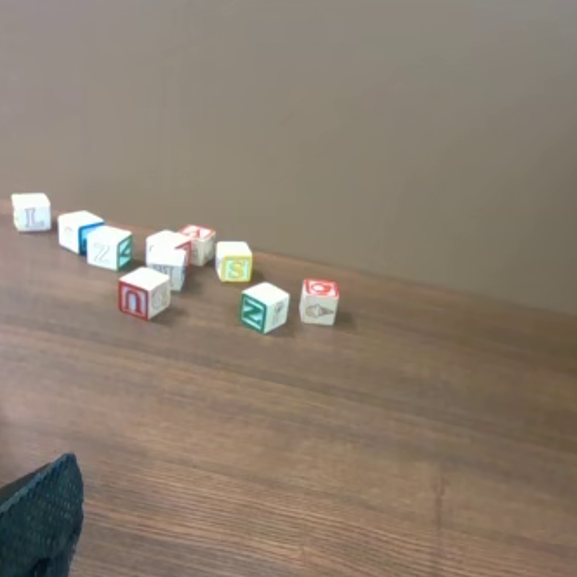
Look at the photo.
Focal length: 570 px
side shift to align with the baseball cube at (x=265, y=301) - left by 3.0 in
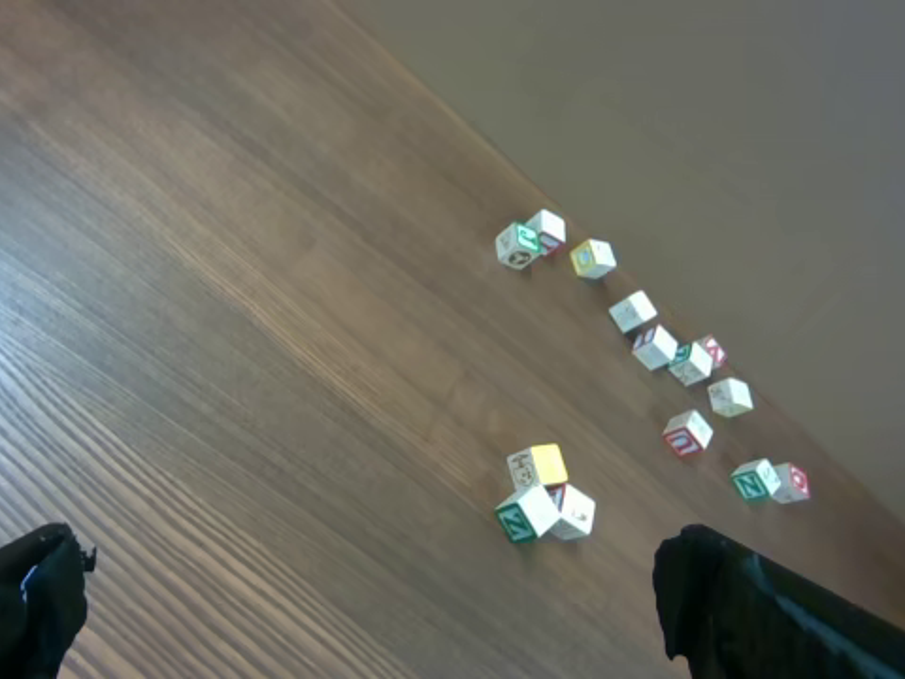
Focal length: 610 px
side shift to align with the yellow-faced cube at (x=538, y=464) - right by 4.7 in
